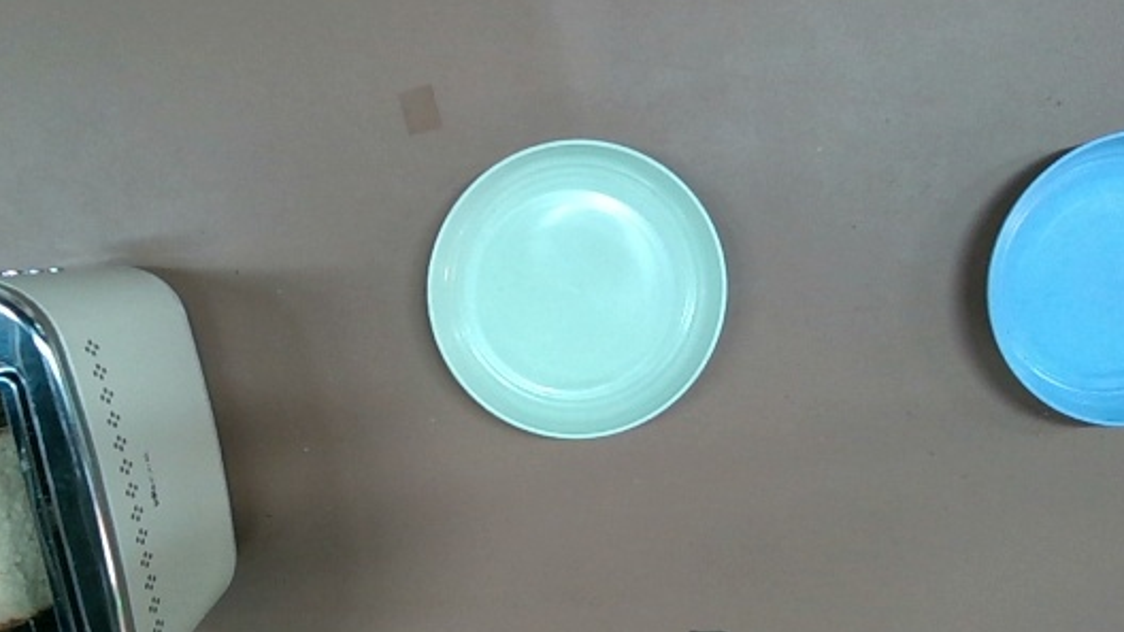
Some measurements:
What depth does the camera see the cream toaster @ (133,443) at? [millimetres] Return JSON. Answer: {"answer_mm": 453}
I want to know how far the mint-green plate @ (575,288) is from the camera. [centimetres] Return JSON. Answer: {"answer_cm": 56.4}
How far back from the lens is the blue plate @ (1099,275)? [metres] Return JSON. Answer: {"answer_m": 0.559}
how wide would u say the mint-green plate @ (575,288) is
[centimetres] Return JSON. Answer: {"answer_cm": 20.0}
